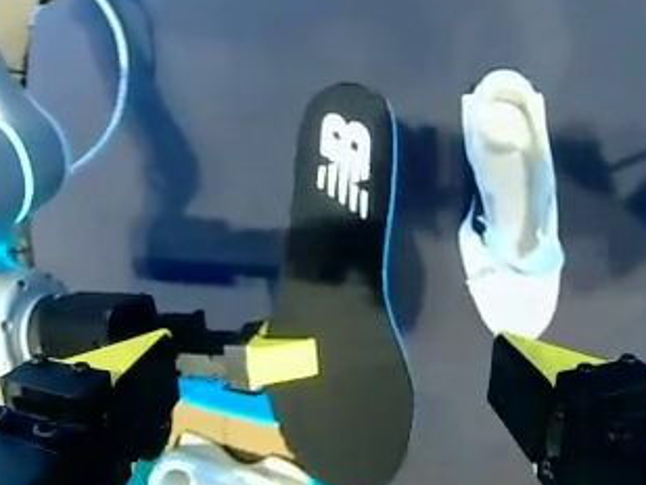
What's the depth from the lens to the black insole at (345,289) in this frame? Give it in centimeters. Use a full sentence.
The camera is separated from the black insole at (345,289) by 24.3 cm.

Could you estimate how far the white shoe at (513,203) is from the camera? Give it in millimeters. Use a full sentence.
The depth of the white shoe at (513,203) is 379 mm.

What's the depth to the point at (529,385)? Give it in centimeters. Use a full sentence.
Along the camera's viewing axis, the point at (529,385) is 8.6 cm out.

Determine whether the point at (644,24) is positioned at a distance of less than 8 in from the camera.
No

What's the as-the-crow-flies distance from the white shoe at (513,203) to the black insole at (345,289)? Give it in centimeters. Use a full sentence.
The Euclidean distance from the white shoe at (513,203) to the black insole at (345,289) measures 21.9 cm.

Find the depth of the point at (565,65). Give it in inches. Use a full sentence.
The distance between the lens and the point at (565,65) is 16.5 in.

